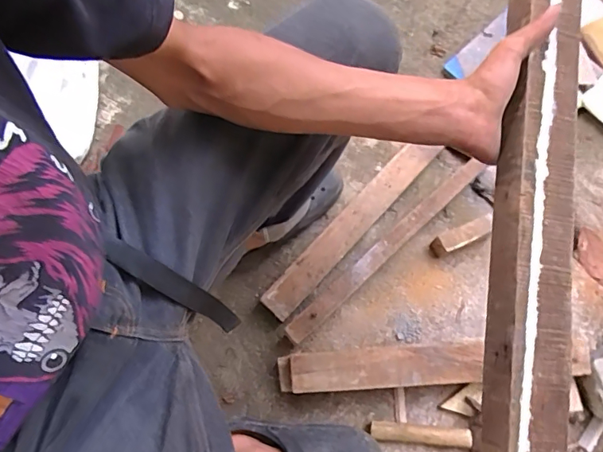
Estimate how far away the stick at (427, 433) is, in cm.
79.1
